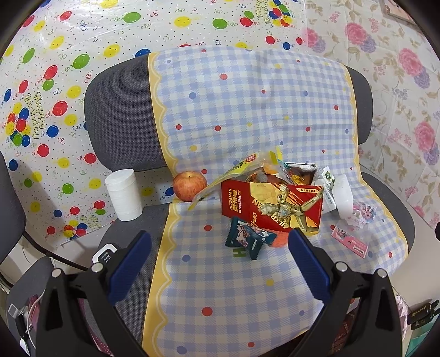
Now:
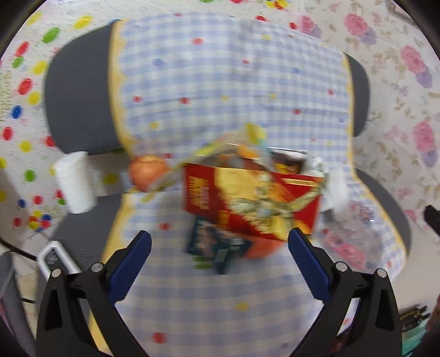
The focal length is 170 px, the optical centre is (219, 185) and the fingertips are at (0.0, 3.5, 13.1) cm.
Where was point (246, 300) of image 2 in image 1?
[272, 277]
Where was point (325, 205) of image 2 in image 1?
[331, 206]
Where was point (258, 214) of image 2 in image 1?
[279, 214]
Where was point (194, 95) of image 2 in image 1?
[224, 123]
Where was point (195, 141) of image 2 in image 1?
[226, 159]
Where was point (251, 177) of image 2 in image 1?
[273, 188]
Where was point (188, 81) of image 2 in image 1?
[218, 112]
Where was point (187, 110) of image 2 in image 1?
[218, 135]
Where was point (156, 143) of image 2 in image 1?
[195, 162]
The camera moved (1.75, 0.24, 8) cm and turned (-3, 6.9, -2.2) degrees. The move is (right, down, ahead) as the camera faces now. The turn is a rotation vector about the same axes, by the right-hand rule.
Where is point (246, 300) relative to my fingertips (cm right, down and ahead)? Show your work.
Match in image 1: (272, 277)
Lens distortion: too large to triangulate
Depth by eye ≈ 15.9 cm
Right of the camera ≈ 3.1 cm
Down from the camera ≈ 13.1 cm
From the fingertips = (right, down, depth) − fingertips = (3.1, 13.1, 15.9) − (0.0, 3.5, 13.1) = (3.1, 9.6, 2.8) cm
Between the fingers? no
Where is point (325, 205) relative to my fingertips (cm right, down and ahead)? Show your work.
Match in image 1: (331, 206)
Lens distortion: too large to triangulate
Depth by eye ≈ 23.4 cm
Right of the camera ≈ 17.1 cm
Down from the camera ≈ 3.3 cm
From the fingertips = (right, down, depth) − fingertips = (17.1, 3.3, 23.4) − (0.0, 3.5, 13.1) = (17.1, -0.2, 10.3) cm
Between the fingers? no
